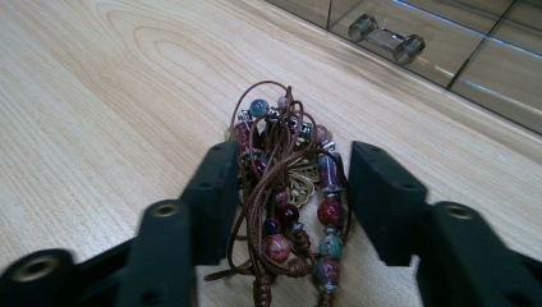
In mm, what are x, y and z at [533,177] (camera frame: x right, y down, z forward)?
(104, 9, 109)

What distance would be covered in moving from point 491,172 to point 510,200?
1.2 cm

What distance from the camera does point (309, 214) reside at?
0.093 meters

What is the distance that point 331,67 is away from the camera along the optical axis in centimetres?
14.5

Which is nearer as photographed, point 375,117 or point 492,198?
point 492,198

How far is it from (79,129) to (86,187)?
3.3cm

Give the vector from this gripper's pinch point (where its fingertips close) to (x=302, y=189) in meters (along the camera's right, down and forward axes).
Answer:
(0.002, 0.006, -0.017)

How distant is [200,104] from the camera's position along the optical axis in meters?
0.136

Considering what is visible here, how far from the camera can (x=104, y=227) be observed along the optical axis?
106 mm

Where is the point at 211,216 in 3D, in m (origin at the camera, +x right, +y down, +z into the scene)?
(-0.015, 0.016, 0.069)

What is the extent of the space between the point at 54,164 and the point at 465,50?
0.209 m

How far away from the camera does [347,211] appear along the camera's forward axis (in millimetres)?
92

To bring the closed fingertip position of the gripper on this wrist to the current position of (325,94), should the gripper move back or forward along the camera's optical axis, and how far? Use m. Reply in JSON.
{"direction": "forward", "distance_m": 0.023}

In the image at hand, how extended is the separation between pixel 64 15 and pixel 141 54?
7.9 cm

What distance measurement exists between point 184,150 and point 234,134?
31 millimetres

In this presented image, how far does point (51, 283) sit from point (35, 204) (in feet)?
0.284

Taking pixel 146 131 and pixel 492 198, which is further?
pixel 146 131

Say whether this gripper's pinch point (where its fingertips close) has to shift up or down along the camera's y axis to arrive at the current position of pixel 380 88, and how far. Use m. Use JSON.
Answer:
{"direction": "up", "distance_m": 0.038}

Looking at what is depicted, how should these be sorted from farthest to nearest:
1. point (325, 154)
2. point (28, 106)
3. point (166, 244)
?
1. point (28, 106)
2. point (325, 154)
3. point (166, 244)

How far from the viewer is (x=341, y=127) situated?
12.5 centimetres

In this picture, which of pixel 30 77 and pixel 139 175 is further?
pixel 30 77

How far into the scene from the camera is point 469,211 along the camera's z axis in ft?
0.211

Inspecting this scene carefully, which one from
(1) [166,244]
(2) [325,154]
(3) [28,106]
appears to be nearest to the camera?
(1) [166,244]

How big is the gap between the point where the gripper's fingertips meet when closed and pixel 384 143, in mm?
42

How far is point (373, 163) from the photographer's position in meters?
0.080

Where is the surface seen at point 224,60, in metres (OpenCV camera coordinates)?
(-0.025, -0.051, 0.152)

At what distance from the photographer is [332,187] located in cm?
9.0
